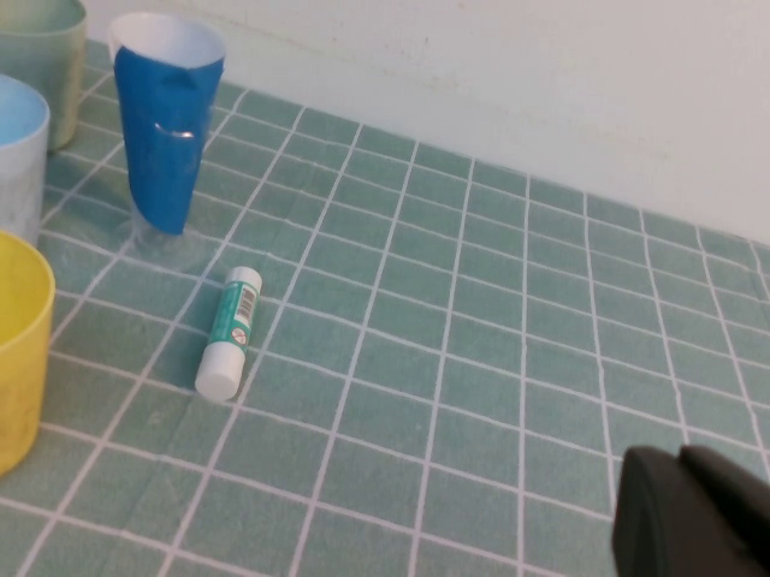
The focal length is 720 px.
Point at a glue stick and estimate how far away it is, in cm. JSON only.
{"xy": [218, 381], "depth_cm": 35.1}
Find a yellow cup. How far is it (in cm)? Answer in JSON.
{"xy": [28, 285], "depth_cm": 28.5}
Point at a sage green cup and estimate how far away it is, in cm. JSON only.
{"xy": [57, 57], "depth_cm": 42.8}
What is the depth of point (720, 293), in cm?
55.6
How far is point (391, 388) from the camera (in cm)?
39.5
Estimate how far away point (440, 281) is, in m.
0.480
